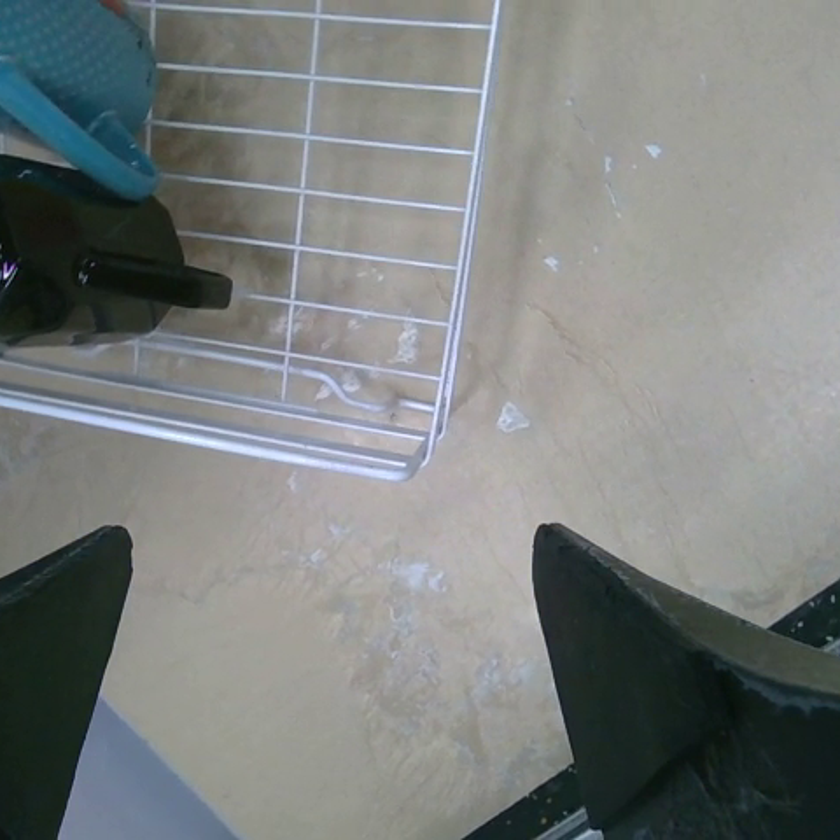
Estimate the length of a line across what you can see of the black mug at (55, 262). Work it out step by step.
True size ≈ 7.5 cm
Opposite edges: (37, 344), (77, 171)
Size in pixels = sqrt((77 - 37)^2 + (344 - 171)^2) = 178 px
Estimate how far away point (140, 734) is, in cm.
47.5
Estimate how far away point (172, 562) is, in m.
0.440
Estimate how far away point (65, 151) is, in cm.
28.0
